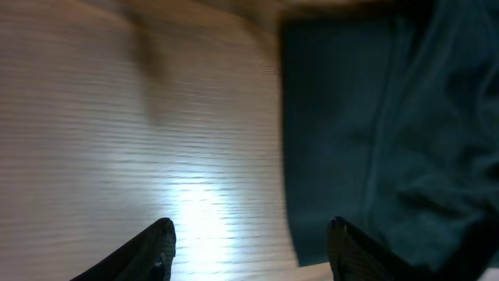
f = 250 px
Operator: The dark fabric at (391,78): nearer than 7 centimeters to the end effector's fingertips?
A) No
B) Yes
Robot: A
